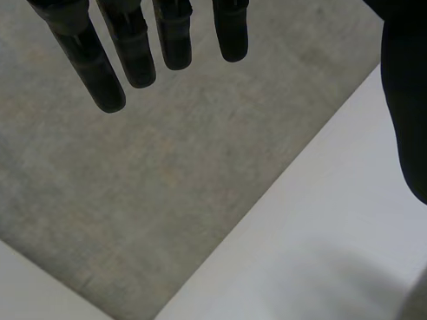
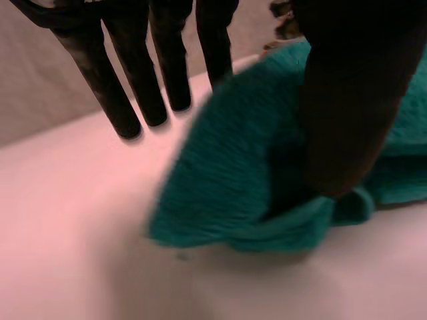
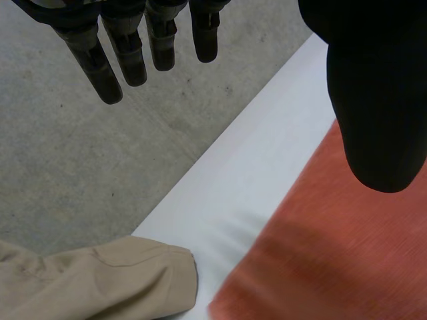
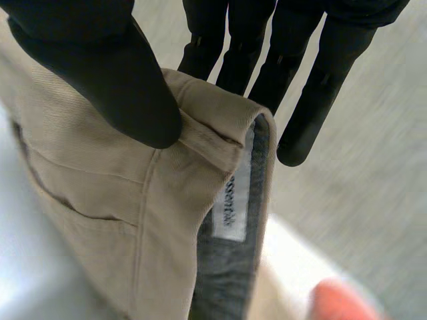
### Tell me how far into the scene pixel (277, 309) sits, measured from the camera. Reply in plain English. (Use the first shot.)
Approximately 33.7 centimeters.

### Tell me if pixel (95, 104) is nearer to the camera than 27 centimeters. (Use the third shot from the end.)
nope

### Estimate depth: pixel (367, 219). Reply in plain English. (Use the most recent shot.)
64.1 centimeters.

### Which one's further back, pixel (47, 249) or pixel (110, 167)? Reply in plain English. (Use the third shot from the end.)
That would be pixel (110, 167).

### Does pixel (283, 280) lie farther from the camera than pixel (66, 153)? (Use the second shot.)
nope

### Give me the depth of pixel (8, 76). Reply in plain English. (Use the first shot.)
Depth: 56.4 centimeters.

